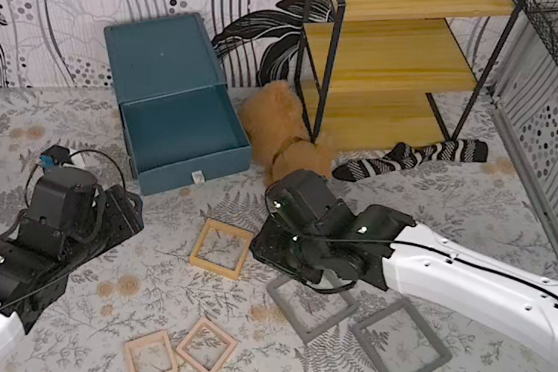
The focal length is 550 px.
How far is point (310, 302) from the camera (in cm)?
92.1
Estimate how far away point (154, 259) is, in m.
0.978
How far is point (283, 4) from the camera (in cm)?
111.7
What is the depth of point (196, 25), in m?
1.033
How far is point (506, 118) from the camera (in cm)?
124.8
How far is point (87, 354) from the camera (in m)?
0.877
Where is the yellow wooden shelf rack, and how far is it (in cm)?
(400, 43), 108.5 cm
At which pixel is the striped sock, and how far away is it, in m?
(400, 155), 1.099 m
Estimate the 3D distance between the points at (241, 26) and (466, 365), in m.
0.738
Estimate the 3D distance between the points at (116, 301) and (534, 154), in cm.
90.2
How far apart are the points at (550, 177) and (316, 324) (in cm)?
59.3
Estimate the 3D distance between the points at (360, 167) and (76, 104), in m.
0.614
